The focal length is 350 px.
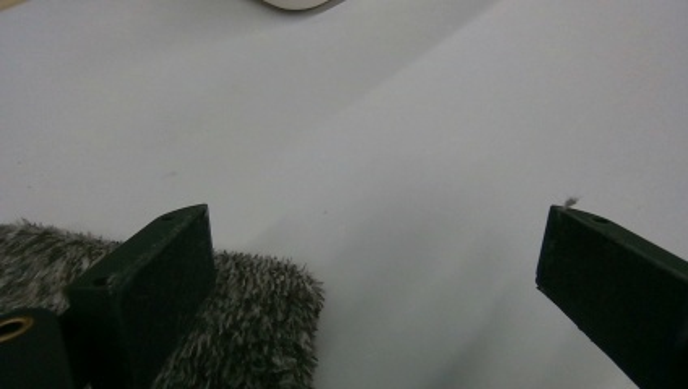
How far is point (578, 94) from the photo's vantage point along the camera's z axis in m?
0.20

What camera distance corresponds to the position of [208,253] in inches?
3.47

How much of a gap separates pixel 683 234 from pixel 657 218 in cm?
1.0

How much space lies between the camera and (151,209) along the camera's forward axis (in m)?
0.17

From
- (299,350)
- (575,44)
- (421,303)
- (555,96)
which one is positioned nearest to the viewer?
(299,350)

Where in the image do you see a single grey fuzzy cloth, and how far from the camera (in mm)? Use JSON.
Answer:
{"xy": [250, 323], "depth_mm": 105}

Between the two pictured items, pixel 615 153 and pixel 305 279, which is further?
pixel 615 153

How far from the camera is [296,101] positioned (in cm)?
20.4

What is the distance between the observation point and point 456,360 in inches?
4.82

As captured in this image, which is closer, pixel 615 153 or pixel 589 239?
pixel 589 239

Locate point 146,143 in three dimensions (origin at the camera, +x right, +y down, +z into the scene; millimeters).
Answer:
(-107, -28, 190)

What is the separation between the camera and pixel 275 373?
3.90 inches

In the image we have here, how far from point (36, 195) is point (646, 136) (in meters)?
0.31

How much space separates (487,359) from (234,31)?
249 mm

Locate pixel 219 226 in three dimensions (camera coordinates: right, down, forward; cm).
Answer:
(-5.6, 1.4, 15.9)

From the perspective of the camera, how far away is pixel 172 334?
0.233 feet

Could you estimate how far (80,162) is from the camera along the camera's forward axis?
0.18 m

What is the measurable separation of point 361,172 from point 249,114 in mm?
77
